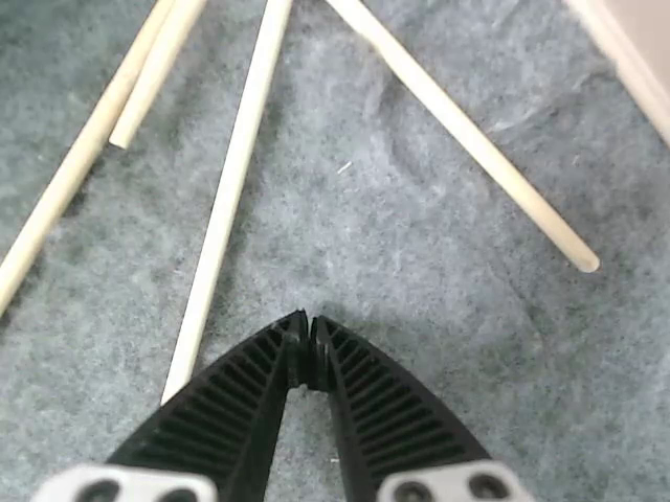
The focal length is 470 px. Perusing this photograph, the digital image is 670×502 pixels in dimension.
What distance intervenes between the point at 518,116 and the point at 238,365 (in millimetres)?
96

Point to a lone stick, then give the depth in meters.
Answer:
(231, 188), 0.121 meters

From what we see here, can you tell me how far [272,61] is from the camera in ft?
0.40

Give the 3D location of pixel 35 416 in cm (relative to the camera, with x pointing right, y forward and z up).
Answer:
(-8.3, 12.7, -4.4)

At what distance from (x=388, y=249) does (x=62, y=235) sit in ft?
0.28

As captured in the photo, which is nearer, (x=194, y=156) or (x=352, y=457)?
(x=352, y=457)

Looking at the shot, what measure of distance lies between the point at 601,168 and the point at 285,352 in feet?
0.33

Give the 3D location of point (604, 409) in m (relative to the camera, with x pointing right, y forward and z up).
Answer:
(0.076, 0.139, -0.046)

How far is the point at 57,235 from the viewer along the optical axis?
0.12m

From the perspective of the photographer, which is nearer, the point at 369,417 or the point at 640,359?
the point at 369,417

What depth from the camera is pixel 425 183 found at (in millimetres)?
128

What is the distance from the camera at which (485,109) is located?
4.99 inches

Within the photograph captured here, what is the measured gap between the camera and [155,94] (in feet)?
0.39

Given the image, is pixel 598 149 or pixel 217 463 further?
pixel 598 149

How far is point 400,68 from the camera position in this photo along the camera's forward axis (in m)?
0.12

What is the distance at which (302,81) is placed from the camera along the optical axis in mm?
123

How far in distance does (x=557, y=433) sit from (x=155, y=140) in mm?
139

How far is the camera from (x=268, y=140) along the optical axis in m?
0.12
